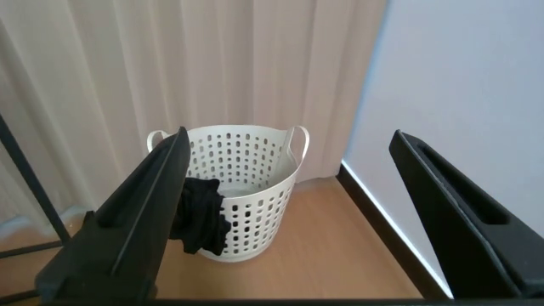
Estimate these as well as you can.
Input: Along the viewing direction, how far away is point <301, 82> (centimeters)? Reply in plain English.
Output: 94.7 cm from the camera.
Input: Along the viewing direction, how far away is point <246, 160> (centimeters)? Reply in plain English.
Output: 107.6 cm from the camera.
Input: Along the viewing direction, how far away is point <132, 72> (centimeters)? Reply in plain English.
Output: 76.9 cm from the camera.
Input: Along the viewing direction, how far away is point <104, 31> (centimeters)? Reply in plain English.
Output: 70.5 cm from the camera.
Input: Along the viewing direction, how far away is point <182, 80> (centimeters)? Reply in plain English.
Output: 84.4 cm from the camera.
